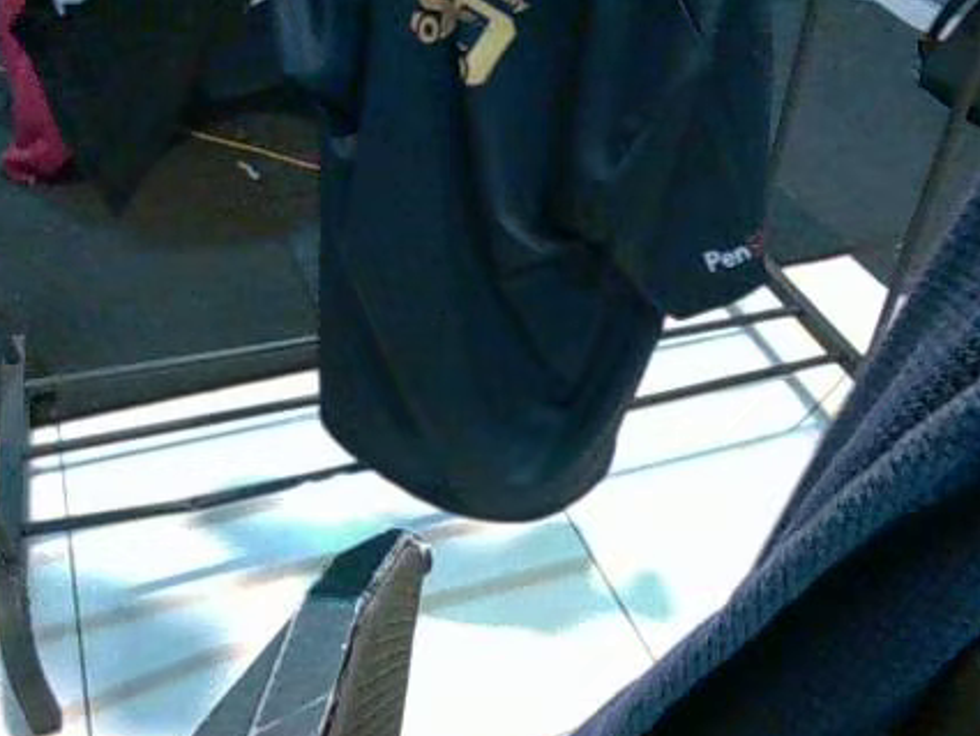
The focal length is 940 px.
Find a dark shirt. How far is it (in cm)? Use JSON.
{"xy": [513, 183], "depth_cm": 66.7}
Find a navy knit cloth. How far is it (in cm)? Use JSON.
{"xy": [946, 485], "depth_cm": 7.0}
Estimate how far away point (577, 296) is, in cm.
72.6
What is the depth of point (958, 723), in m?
0.08
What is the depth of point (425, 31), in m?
0.64
